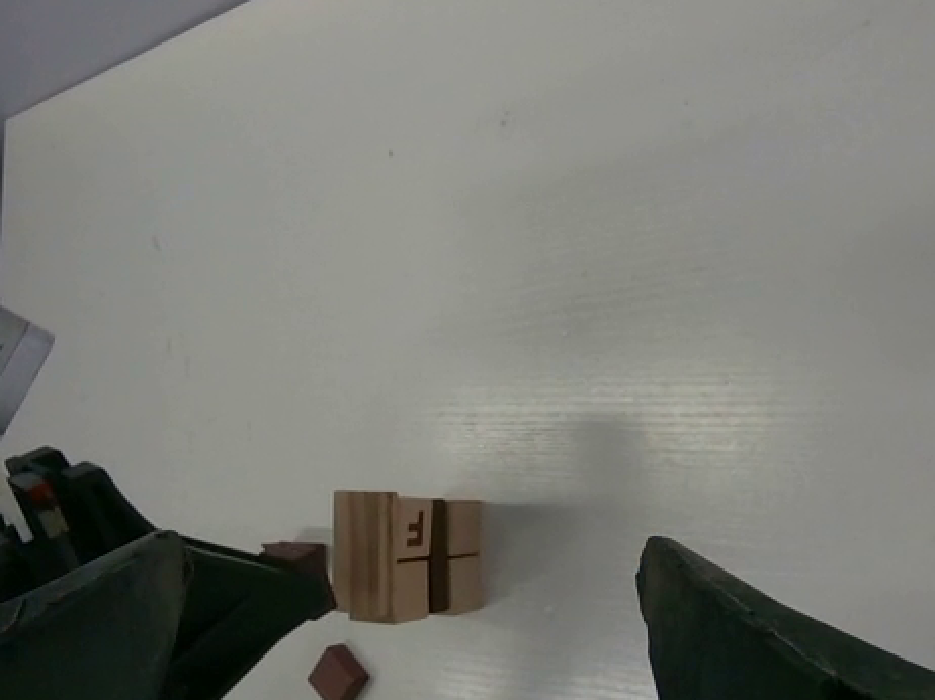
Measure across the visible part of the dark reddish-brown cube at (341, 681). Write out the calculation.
Physical size ≈ 3.3 cm
Opposite edges: (321, 656), (356, 699)
Apparent size = √((356 − 321)² + (699 − 656)²) = 55 px
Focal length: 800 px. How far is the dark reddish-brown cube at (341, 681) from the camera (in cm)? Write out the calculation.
Distance from the camera = focal length × physical size / apparent size = 800 × 3.3 / 55 = 48.0 cm
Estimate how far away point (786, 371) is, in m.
0.36
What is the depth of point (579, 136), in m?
0.42
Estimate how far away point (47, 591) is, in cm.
11.1
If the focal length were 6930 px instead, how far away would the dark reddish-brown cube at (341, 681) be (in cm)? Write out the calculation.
Distance from the camera = focal length × physical size / apparent size = 6930 × 3.3 / 55 = 415.8 cm
